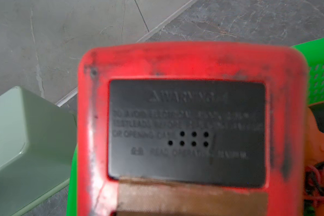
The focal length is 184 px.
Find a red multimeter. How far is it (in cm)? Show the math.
Location: (190, 126)
Edge pixels: (77, 167), (302, 169)
Size in the image = sqrt((302 - 77)^2 + (169 - 167)^2) = 225 px
Physical size: about 7.4 cm
Depth = focal length * physical size / size in the image = 184 * 7.4 / 225 = 6.1 cm
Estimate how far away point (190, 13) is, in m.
0.367
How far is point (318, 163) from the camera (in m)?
0.176
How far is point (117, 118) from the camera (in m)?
0.061
